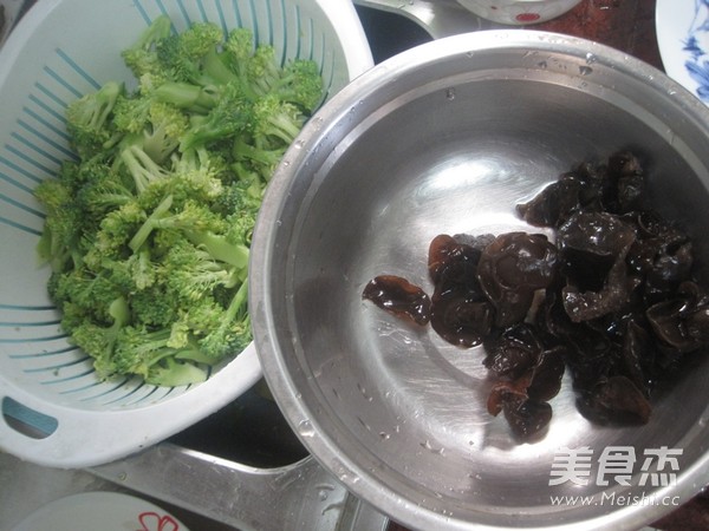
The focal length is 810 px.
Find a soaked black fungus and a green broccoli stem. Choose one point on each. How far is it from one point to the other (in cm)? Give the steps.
Soaked black fungus: pixel (515, 273), depth ≈ 38.8 cm
Green broccoli stem: pixel (221, 248), depth ≈ 41.8 cm
Gap across the image ≈ 14.6 cm
Depth gap = 41.8 - 38.8 = 3.0 cm
Distance = √(gap across the image² + depth gap²) = √(14.6² + 3.0²) = 14.9 cm
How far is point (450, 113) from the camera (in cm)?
41.8
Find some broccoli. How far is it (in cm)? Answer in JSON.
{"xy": [169, 201], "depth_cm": 41.9}
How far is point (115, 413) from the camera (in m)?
0.393
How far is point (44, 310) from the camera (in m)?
0.440
